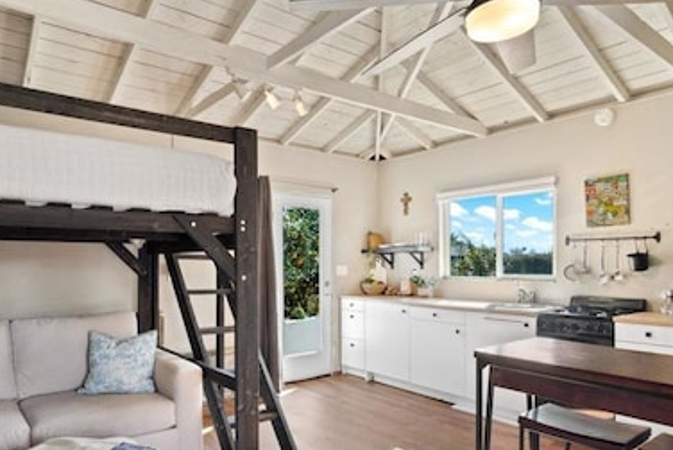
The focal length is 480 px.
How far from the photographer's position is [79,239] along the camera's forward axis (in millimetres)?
3389

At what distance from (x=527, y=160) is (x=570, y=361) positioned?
3.15m

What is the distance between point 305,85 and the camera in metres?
3.67

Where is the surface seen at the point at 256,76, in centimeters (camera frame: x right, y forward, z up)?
(-59, 344, 104)

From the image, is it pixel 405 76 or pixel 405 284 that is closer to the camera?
pixel 405 76

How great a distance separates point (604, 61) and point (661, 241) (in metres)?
1.44

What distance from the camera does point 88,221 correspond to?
218cm

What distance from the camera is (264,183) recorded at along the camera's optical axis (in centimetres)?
465

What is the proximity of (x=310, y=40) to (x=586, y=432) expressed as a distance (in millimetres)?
2581

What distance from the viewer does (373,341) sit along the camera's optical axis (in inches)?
200

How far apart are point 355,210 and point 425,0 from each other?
4018 millimetres

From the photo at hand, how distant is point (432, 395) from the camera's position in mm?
4528

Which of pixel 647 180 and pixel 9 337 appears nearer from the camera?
pixel 9 337

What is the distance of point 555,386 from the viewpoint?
76.6 inches

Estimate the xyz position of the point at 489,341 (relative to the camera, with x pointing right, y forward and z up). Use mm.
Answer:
(1259, 4073, -991)

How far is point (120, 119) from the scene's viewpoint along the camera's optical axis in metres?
2.30

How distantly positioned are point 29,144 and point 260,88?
2.42m

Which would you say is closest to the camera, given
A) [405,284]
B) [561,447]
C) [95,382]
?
[95,382]

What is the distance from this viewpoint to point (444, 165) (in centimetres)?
545

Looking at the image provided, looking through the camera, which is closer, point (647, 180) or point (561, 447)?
point (561, 447)

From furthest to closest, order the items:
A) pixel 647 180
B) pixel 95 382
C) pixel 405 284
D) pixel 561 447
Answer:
pixel 405 284 → pixel 647 180 → pixel 561 447 → pixel 95 382

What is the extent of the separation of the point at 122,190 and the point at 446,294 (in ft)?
12.9

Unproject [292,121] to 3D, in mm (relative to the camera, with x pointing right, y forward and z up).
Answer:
(-480, 4980, 1051)
